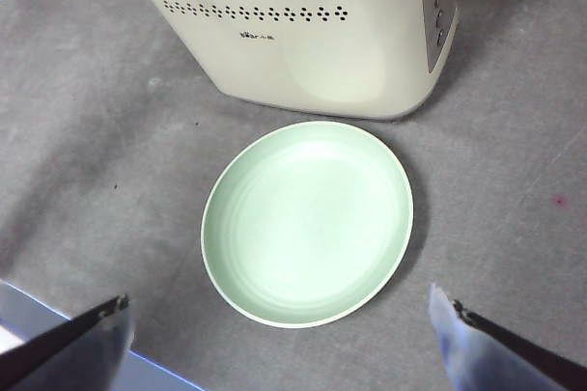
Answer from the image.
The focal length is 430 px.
Q1. Along the gripper's pointing direction, would the pale mint-green plate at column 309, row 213 lie beyond a 460 mm advance? Reply YES or NO.
A1. NO

Q2. Distance from the jaw tips to the toaster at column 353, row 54 along the approach axis? No need to be exact. Tell me briefly.
A2. Something like 241 mm.

Q3. Where's the toaster relative to the claw, left or right? Tell me briefly.
A3. Right, judging by the image.

Q4. by how far is the toaster above or below the gripper axis in the wrist cam image
No need to be exact. Tell me briefly.
A4. Should be 72 mm up.

